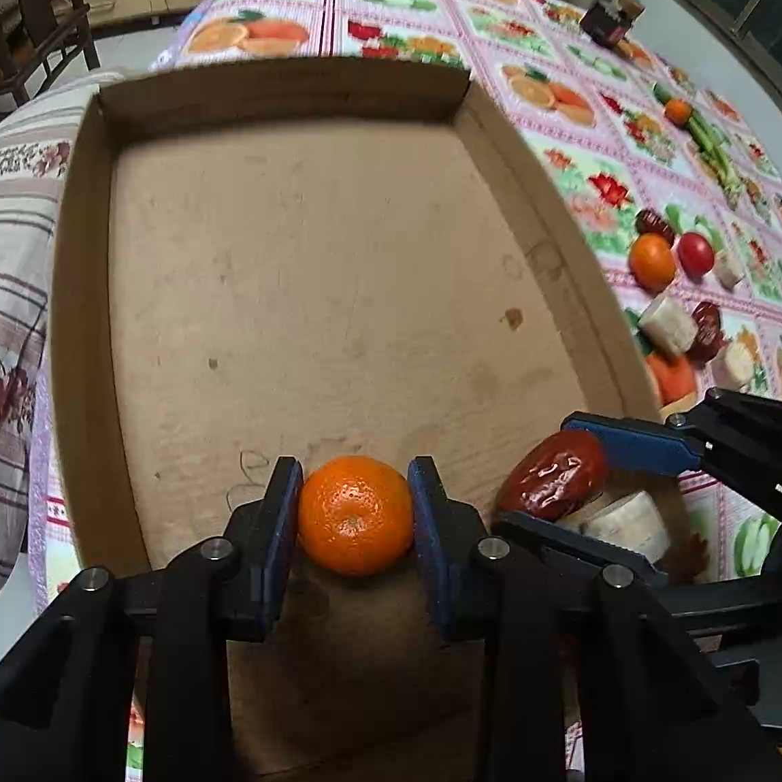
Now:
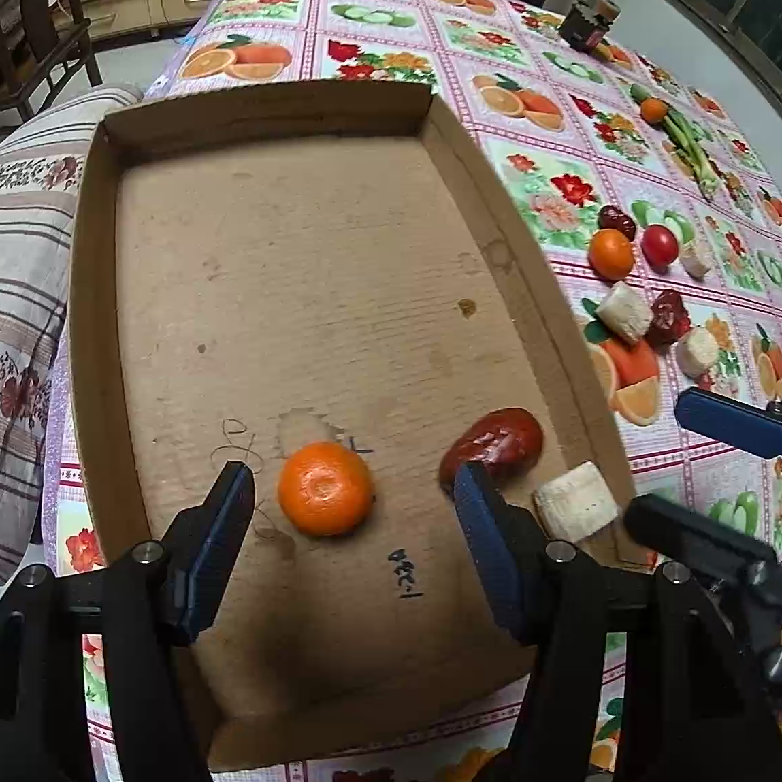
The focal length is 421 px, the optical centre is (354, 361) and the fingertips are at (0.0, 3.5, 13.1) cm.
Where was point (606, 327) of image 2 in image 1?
[649, 340]
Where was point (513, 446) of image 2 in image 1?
[582, 478]
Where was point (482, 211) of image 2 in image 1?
[526, 210]
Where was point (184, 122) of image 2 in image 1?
[190, 97]
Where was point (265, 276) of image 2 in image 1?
[285, 277]
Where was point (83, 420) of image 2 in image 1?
[68, 450]
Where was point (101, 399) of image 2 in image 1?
[90, 423]
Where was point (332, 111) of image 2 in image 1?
[357, 92]
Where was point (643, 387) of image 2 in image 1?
[682, 404]
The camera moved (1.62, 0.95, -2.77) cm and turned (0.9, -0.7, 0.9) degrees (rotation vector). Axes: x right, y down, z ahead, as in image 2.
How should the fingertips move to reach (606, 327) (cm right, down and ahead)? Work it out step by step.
Same point in image 1: (649, 340)
Lens distortion: too large to triangulate
Depth ≈ 22.6 cm
Right of the camera ≈ 15.7 cm
Down from the camera ≈ -2.1 cm
Offset = (right, down, depth) - fingertips = (15.7, -2.1, 22.6) - (0.0, 3.5, 13.1) = (15.7, -5.6, 9.5) cm
Between the fingers? no
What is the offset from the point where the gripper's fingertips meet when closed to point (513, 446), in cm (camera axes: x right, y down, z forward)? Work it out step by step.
Same point in image 1: (582, 478)
Lens distortion: too large to triangulate
Depth ≈ 16.0 cm
Right of the camera ≈ 6.5 cm
Down from the camera ≈ 3.4 cm
Offset = (right, down, depth) - fingertips = (6.5, 3.4, 16.0) - (0.0, 3.5, 13.1) = (6.5, -0.1, 2.9) cm
Between the fingers? no
